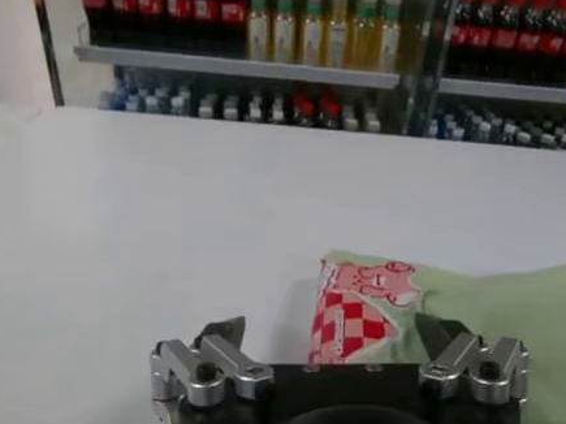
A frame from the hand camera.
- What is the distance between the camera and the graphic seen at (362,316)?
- From the lens, the graphic seen at (362,316) is about 27.4 cm away.
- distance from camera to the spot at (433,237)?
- Seen from the camera, the spot at (433,237) lies at a depth of 37.3 cm.
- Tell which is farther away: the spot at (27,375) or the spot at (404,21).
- Given the spot at (27,375) and the spot at (404,21), the farther one from the lens is the spot at (404,21).
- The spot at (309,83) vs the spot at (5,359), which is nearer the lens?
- Between the spot at (309,83) and the spot at (5,359), the lens is nearest to the spot at (5,359).
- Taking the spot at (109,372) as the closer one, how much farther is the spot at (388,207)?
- The additional distance from the camera to the spot at (388,207), beyond the spot at (109,372), is 17.6 cm.
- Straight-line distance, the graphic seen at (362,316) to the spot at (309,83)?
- The real-world distance between the graphic seen at (362,316) and the spot at (309,83) is approximately 123.3 cm.
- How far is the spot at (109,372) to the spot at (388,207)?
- The direct distance between the spot at (109,372) and the spot at (388,207) works out to 28.0 cm.
